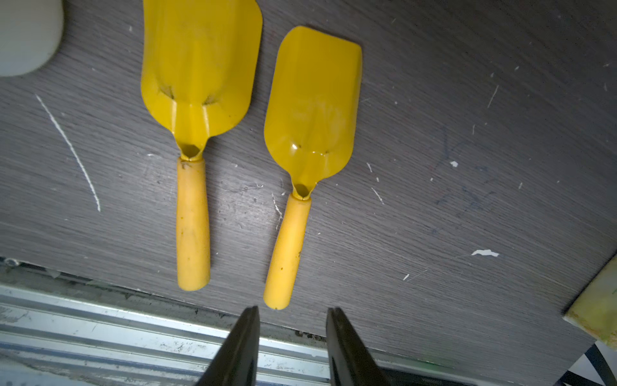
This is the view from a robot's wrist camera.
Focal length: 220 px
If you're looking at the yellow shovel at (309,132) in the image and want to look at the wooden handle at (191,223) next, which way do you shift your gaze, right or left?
Left.
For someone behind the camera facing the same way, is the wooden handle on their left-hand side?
Yes.
